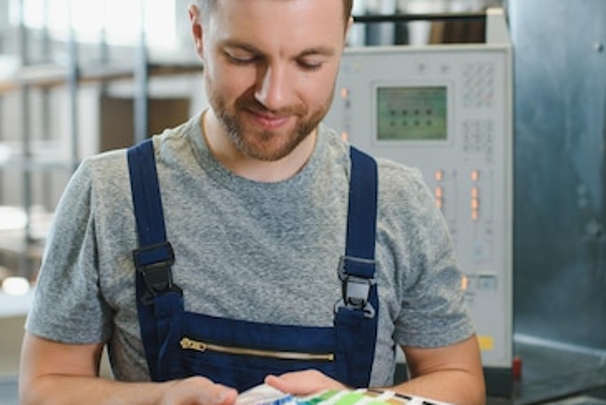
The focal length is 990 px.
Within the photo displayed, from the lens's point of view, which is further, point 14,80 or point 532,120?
point 14,80

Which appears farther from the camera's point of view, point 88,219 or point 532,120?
point 532,120

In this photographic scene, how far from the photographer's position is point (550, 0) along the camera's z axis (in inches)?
80.5

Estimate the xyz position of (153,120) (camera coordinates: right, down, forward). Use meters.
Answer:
(-0.76, -0.42, 5.12)

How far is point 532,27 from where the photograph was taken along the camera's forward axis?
82.1 inches

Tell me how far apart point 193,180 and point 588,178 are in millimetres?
1054

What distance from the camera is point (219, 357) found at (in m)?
1.13

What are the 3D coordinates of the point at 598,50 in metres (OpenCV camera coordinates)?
(0.58, -0.30, 1.93)

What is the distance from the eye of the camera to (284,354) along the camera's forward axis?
3.69ft

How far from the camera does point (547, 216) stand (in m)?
2.04

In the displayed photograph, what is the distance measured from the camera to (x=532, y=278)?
2.09 m

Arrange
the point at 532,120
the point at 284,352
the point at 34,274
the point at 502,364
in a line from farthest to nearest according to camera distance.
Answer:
the point at 34,274
the point at 532,120
the point at 502,364
the point at 284,352

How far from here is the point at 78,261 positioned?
1.13 m

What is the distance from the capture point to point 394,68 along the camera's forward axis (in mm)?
1794

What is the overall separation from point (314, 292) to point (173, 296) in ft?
0.53

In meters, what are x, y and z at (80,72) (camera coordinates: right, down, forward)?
(-1.16, -0.68, 5.26)

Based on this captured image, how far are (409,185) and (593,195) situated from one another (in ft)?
2.81

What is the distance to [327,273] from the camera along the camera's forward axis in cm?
116

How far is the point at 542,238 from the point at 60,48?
6.43 metres

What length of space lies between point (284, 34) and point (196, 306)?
0.32 meters

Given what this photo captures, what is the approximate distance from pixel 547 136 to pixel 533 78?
0.13 meters

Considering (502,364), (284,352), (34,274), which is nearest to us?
(284,352)

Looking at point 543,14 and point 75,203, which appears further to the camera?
point 543,14
